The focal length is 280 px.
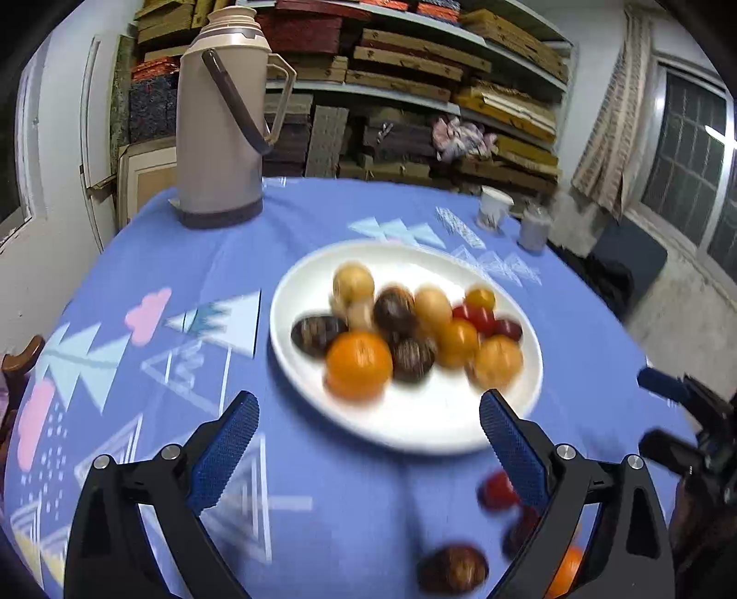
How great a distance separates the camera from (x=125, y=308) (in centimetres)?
23.2

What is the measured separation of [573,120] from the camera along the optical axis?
1117 millimetres

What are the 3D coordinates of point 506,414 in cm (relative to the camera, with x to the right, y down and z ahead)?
(5.0, 3.6, 9.0)

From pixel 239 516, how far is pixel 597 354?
17.58 inches

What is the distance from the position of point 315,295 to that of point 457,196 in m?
0.621

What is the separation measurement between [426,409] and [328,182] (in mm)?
566

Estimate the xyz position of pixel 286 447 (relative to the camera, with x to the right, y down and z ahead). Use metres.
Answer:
(-0.057, 0.092, 0.174)

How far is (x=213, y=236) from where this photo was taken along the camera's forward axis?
372mm

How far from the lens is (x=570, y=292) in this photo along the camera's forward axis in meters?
0.421

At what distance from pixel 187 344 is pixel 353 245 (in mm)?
209

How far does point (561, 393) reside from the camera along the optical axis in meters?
0.245

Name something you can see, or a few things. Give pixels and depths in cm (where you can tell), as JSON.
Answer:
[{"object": "tall beige thermos", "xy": [221, 124], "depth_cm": 29.2}, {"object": "white plate", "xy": [414, 437]}]

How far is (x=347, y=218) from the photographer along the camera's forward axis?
0.471 metres

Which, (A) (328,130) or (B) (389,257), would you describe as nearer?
(B) (389,257)

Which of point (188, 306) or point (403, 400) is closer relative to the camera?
point (403, 400)

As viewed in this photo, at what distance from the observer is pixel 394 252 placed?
1.115 feet

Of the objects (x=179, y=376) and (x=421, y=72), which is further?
(x=421, y=72)

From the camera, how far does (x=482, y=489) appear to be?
0.167 metres
